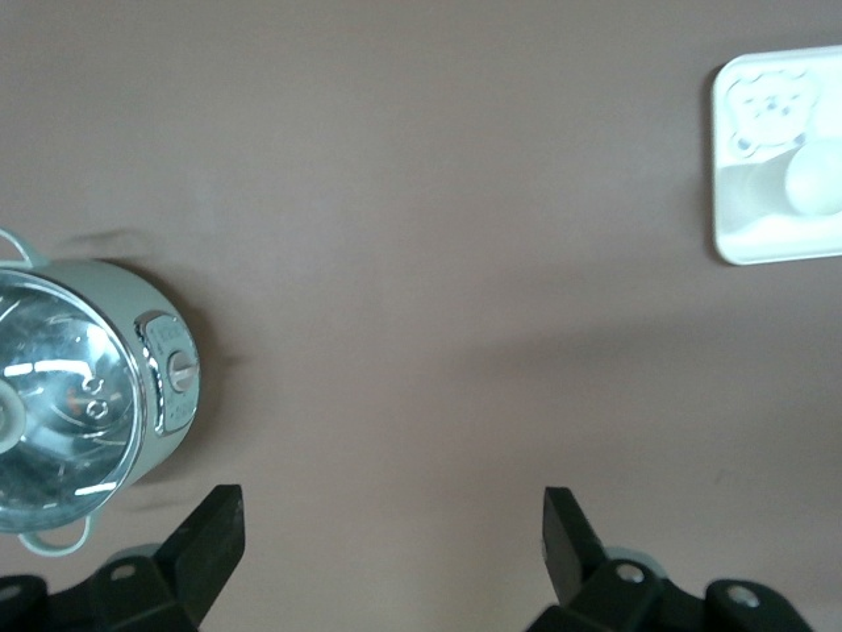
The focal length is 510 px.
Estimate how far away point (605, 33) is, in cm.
54.3
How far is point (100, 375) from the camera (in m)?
0.49
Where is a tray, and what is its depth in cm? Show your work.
Location: (757, 237)
Endpoints: (776, 52), (776, 261)
Size in pixels = 261 - 52 = 209 px
Actual size: about 22.5 cm
Depth = focal length * actual size / size in pixels = 510 * 22.5 / 209 = 54.9 cm
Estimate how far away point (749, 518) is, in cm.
62.0
